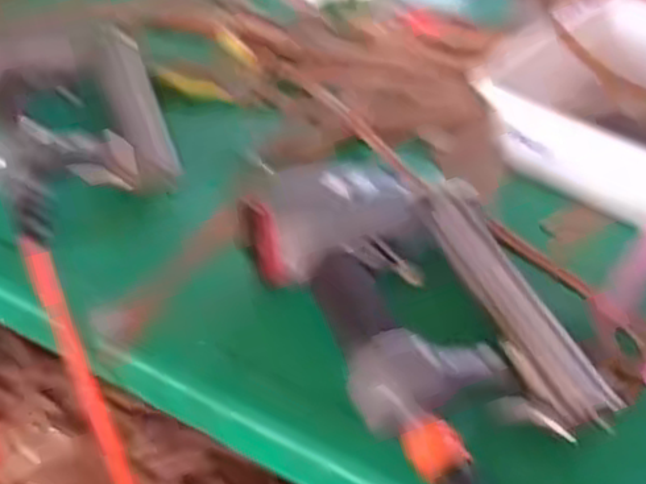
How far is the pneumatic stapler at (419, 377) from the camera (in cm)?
57.9
